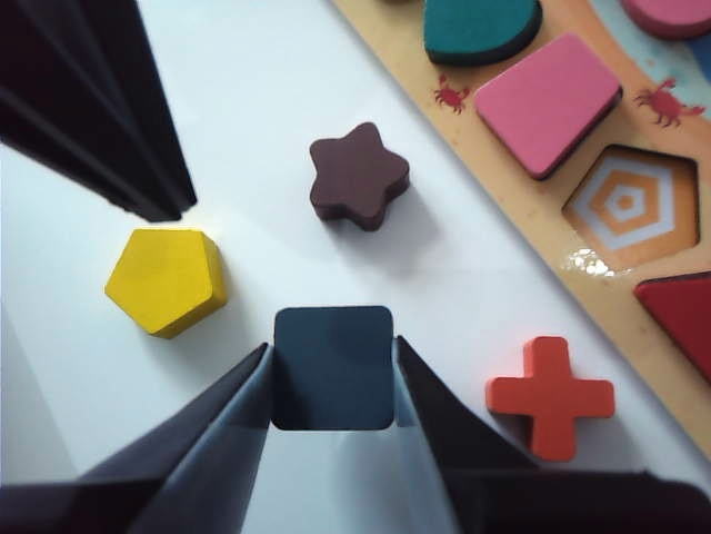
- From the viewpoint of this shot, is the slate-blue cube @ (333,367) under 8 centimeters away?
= no
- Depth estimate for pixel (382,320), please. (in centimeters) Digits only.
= 11.5
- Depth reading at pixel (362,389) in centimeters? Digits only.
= 11.1
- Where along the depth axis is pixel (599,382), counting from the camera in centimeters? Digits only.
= 14.6
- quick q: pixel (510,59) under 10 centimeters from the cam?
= no
